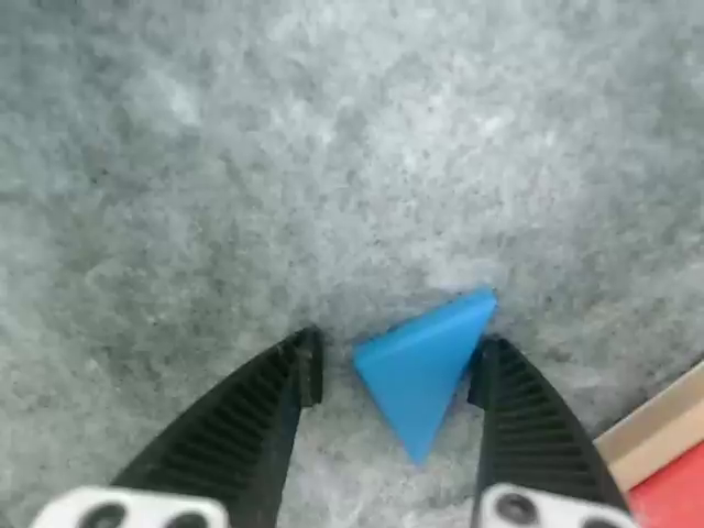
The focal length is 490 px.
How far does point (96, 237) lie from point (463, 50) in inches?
3.44

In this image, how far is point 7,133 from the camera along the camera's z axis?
10.3 centimetres

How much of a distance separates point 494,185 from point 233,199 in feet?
0.185

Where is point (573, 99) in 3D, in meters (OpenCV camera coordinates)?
(0.043, -0.034, 0.101)

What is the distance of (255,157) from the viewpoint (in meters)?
0.104

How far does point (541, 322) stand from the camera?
0.117m

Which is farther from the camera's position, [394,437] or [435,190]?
[394,437]

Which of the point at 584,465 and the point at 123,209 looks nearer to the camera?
the point at 584,465

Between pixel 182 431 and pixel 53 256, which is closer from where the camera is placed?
pixel 182 431

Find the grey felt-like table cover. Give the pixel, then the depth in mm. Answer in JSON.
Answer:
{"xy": [221, 132], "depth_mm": 103}

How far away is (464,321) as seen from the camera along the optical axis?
109 mm

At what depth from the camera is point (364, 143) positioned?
103 mm

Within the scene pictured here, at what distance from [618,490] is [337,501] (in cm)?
7.8

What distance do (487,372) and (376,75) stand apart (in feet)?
0.214

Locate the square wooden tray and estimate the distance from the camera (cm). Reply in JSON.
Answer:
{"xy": [657, 425], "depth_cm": 11.8}

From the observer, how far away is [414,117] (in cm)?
10.2

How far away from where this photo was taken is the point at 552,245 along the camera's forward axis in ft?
0.365

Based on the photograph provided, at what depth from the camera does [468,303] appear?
0.112 metres

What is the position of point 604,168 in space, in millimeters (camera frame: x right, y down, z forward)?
(51, -20, 106)
